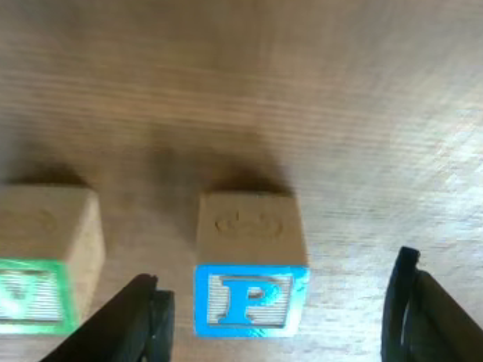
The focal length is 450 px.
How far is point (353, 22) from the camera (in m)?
0.116
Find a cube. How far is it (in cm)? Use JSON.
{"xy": [24, 269], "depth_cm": 11.6}
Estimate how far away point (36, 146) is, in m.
0.132
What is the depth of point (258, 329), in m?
0.131
